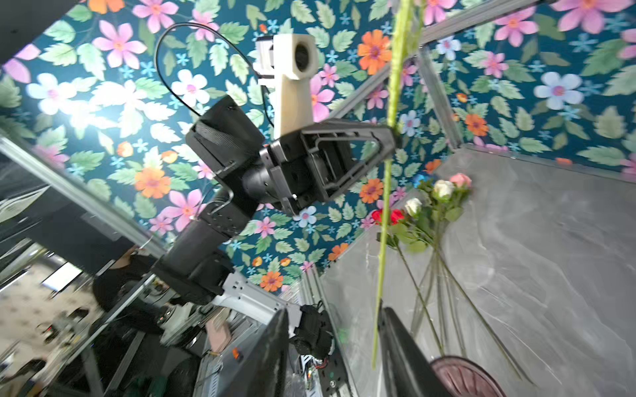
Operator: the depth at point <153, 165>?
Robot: 0.656 m.
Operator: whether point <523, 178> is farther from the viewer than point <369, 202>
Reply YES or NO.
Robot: NO.
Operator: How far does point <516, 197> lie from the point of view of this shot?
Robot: 0.582 m.
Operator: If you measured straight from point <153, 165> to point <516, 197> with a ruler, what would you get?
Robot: 1.017 m.
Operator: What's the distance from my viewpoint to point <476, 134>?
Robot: 0.770 m.
